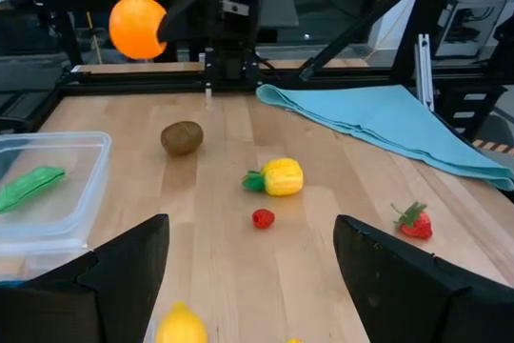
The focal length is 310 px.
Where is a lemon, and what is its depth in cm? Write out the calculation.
Location: (181, 329)
Edge pixels: (161, 322), (202, 322)
Size in pixels = 202 - 161 = 41 px
True size ~ 3.4 cm
Distance = focal length * true size / size in pixels = 310 * 3.4 / 41 = 25.7 cm
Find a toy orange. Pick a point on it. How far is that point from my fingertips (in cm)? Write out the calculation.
Where the fingertips would meet: at (254, 228), depth ~ 11.0 cm
Toy orange: at (128, 17), depth ~ 26.0 cm
Ahead = object depth - fingertip depth = 26.0 - 11.0 = 15.0 cm
Right of the fingertips ~ -9.2 cm
Down from the fingertips ~ -15.2 cm
Distance = sqrt(ahead**2 + right**2 + down**2) = sqrt(15.0**2 + (-9.2)**2 + (-15.2)**2) = 23.3 cm
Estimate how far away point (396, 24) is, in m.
2.573
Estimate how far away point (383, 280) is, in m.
0.078
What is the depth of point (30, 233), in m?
0.288
